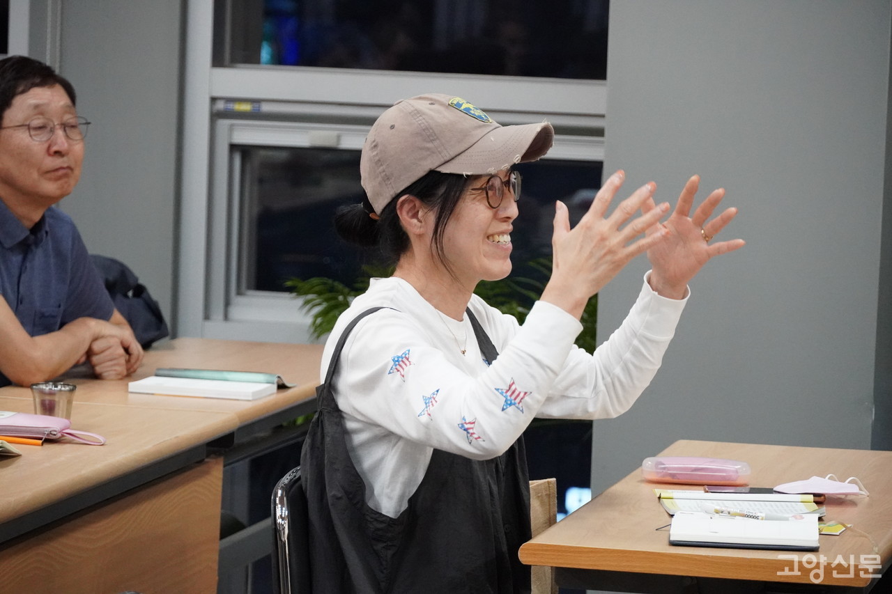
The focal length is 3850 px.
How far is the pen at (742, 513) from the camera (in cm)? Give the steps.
Opposite edges: (701, 507), (791, 519)
Physical size across the line of sight ~ 12.3 cm
Apparent size = sqrt((791 - 701)**2 + (519 - 507)**2) = 91 px
Distance = focal length * physical size / apparent size = 3850 * 12.3 / 91 = 520.4 cm
